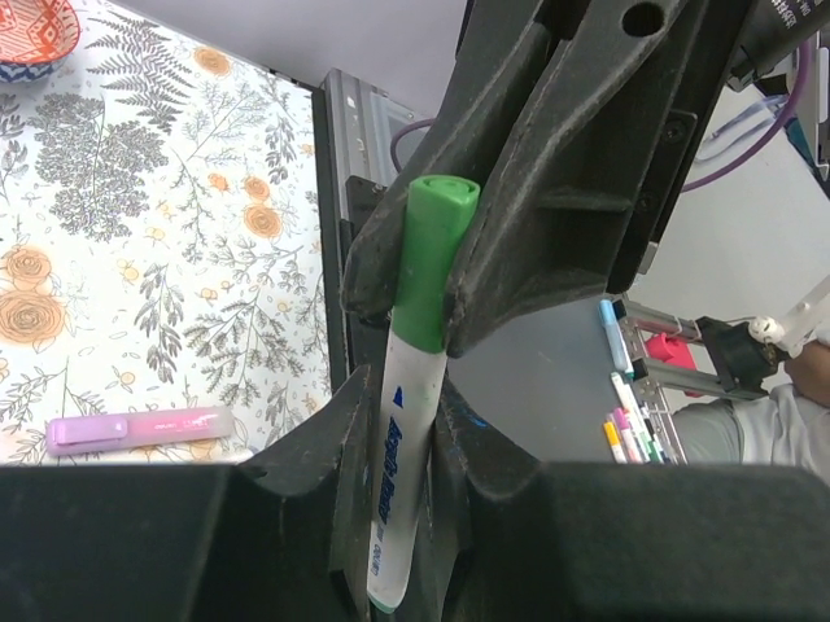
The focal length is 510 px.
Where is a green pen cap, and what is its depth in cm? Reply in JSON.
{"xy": [428, 259], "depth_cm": 8.5}
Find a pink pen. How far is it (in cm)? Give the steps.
Position in the image: (140, 428)
Edge pixels: (137, 412), (140, 446)
Apparent span = √((140 - 137)² + (446 - 412)²) = 34 px
Real span ≈ 2.3 cm
Depth = focal length × real span / apparent span = 510 × 2.3 / 34 = 34.5 cm
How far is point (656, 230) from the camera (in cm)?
14.1
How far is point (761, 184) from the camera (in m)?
2.11
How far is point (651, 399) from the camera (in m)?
0.79
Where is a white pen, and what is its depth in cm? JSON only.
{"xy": [389, 467], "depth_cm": 11.0}
